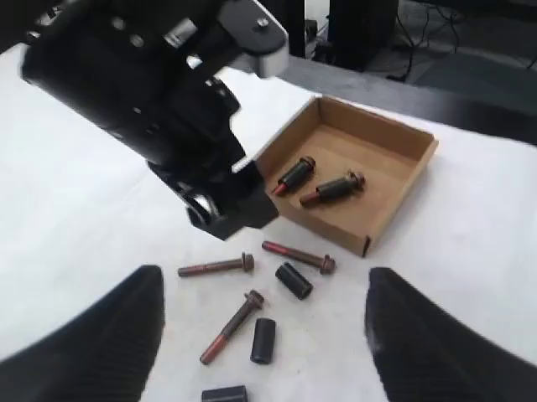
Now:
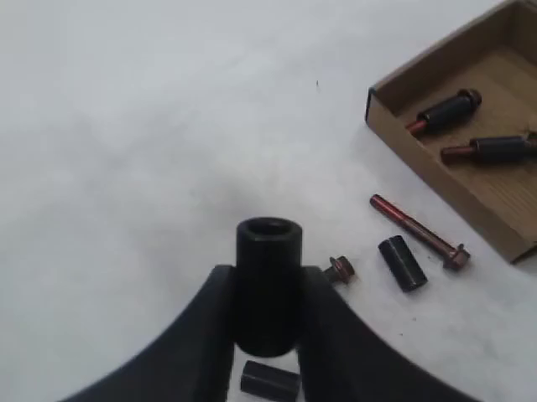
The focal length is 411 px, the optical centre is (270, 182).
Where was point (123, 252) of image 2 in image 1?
hidden
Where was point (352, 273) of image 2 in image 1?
[262, 300]
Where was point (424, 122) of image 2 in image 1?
[282, 184]
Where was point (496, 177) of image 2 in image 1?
[338, 207]
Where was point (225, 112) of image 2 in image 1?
[140, 215]
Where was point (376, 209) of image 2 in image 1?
[267, 251]
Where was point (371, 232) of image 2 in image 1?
[268, 267]
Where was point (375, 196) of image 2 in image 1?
[265, 242]
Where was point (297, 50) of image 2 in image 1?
hidden
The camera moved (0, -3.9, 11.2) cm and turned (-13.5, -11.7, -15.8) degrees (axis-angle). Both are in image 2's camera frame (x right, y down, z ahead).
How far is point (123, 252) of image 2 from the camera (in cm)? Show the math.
Match in image 1: hidden, so can't triangulate
Depth ≈ 30.2 cm
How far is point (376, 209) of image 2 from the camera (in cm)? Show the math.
Match in image 1: (267, 251)
Lens distortion: small
Corrected for the turn = (267, 251) rotated by (13.5, 11.7, 15.8) degrees = (345, 163)
Disparity in y = 163 - 209 = -46 px
Pixels from centre = 163 - 182 = -19 px
Depth = (focal length × move down - pixels from centre × move ahead) / disparity = (411 × (-3.9) - (-19) × 11.2) / (-46) = (-1602.9 - (-212.8)) / (-46) = -1390.1 / (-46) = 30.2 cm
